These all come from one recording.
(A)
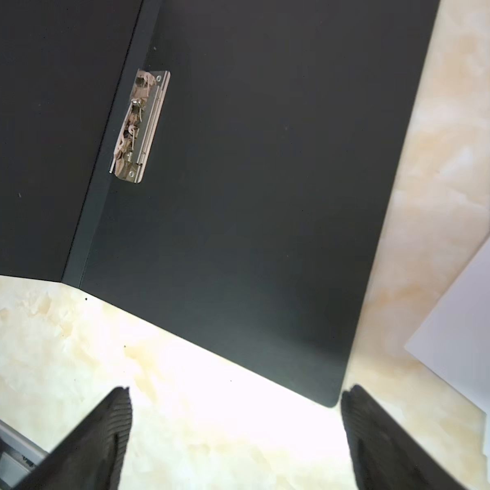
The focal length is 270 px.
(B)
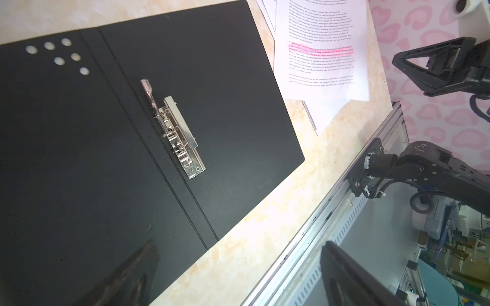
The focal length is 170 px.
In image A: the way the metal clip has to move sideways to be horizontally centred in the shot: right.
